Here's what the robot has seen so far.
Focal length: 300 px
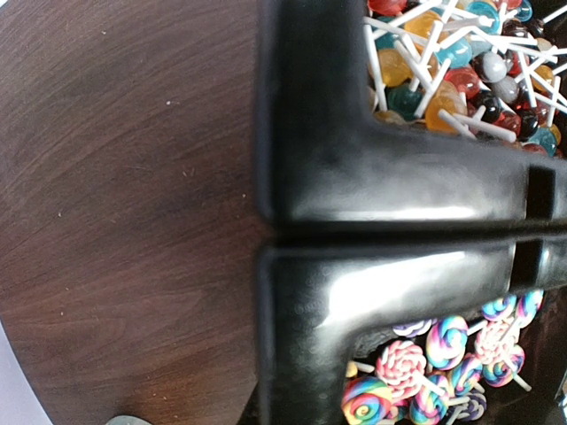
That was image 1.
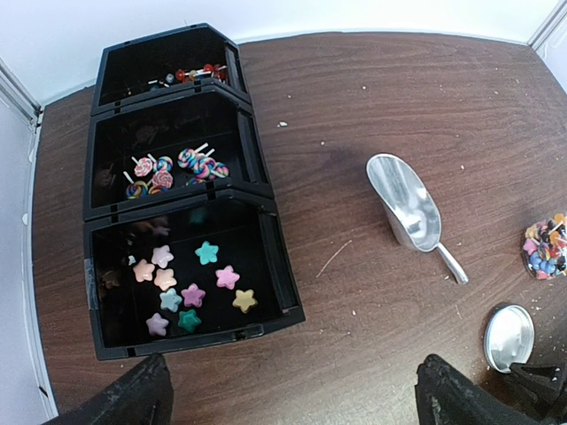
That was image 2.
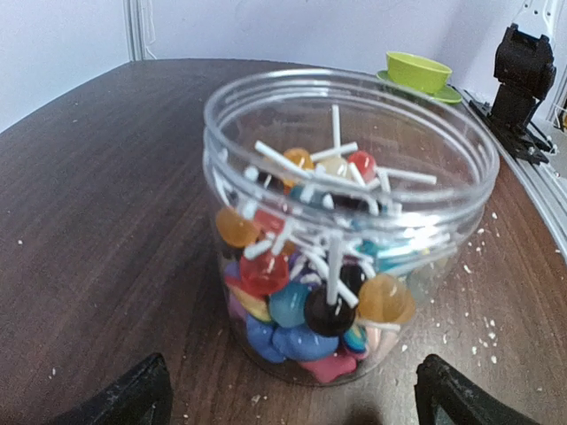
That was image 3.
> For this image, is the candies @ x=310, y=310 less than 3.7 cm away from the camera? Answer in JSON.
{"result": false}
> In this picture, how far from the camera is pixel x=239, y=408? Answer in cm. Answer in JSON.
{"result_cm": 10.3}
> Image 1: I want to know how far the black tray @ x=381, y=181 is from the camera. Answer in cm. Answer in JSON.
{"result_cm": 3.7}
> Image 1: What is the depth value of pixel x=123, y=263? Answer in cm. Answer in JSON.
{"result_cm": 19.8}
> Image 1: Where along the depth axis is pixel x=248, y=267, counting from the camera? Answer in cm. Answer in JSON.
{"result_cm": 19.7}
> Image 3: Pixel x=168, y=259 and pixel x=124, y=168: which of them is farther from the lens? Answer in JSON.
{"result": "pixel x=124, y=168"}
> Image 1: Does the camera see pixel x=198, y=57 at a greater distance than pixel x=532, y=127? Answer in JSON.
{"result": true}
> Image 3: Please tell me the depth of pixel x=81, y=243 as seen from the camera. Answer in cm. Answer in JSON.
{"result_cm": 16.0}
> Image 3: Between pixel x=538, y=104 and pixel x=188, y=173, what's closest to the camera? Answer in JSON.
{"result": "pixel x=188, y=173"}
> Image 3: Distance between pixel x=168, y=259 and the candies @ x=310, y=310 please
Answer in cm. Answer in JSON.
{"result_cm": 10.7}
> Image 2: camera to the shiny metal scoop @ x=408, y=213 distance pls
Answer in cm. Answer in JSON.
{"result_cm": 30.4}
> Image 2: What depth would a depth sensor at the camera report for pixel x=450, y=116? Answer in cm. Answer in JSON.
{"result_cm": 39.2}
